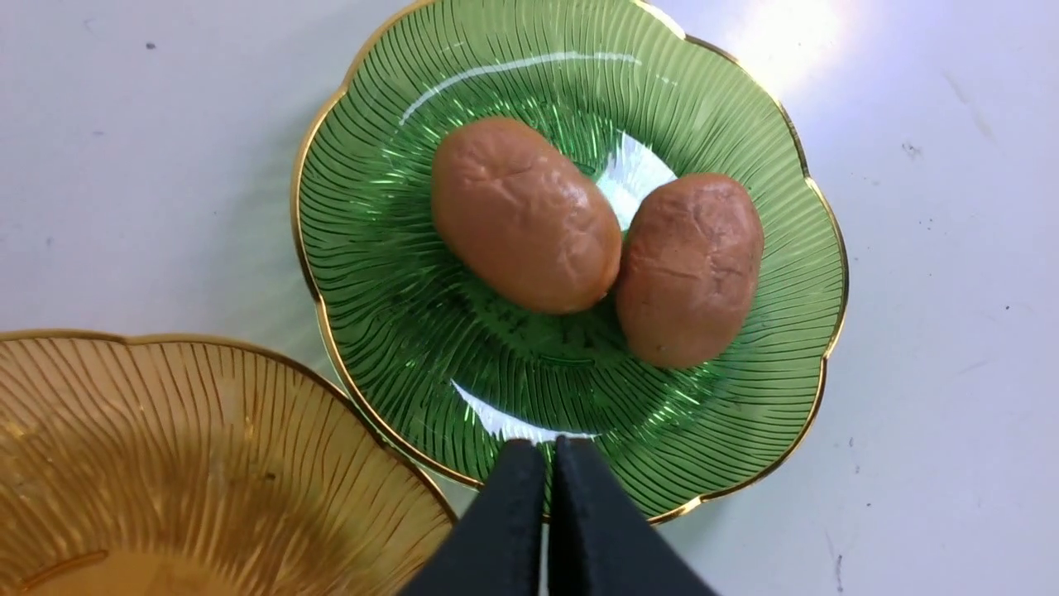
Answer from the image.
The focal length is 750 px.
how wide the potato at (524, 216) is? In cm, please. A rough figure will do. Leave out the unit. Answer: 5
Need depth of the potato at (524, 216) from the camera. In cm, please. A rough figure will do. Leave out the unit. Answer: 26
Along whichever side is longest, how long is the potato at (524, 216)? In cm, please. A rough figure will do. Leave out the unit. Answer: 8
